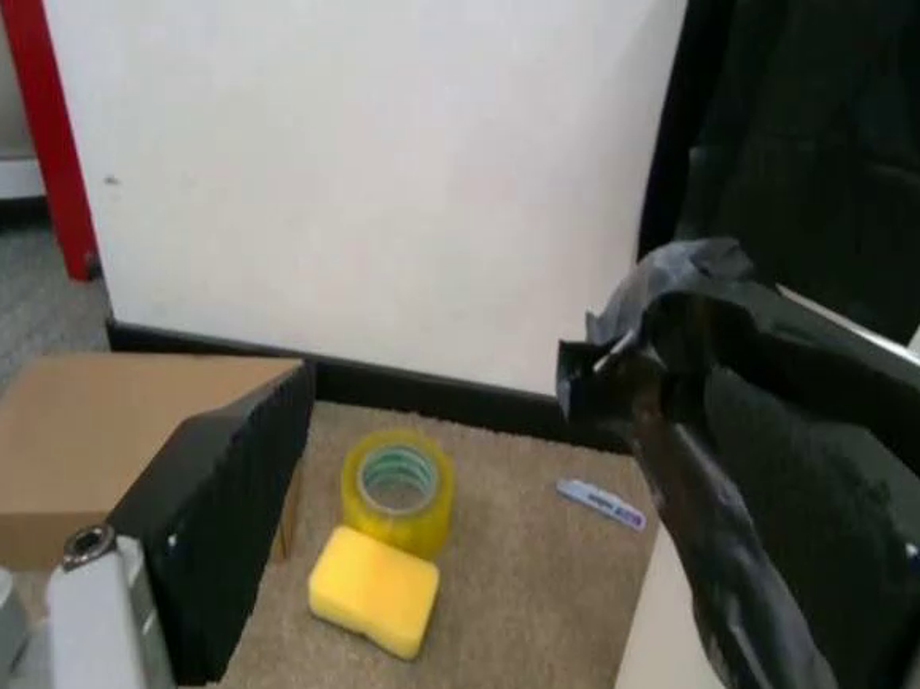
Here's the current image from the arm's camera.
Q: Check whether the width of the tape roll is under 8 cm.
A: No.
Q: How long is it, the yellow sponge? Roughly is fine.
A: 11 cm.
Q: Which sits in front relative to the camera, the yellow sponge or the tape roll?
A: The yellow sponge.
